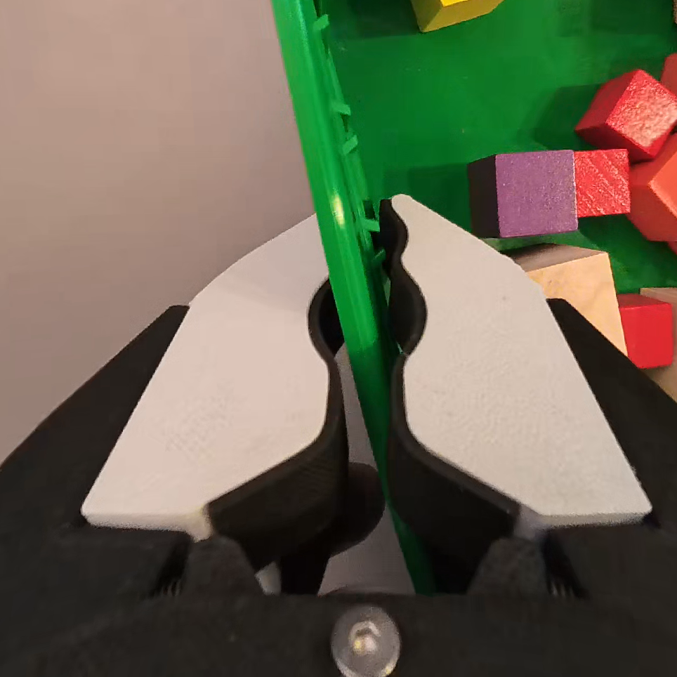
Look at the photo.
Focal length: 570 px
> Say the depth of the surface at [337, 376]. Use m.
Estimated at 0.082 m.
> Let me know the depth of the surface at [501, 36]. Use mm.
About 169 mm.
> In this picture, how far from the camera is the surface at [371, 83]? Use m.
Roughly 0.171 m.
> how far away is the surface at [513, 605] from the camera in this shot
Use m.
The surface at [513, 605] sits about 0.055 m away.
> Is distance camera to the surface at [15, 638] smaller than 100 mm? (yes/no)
Yes
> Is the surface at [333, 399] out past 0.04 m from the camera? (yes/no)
Yes
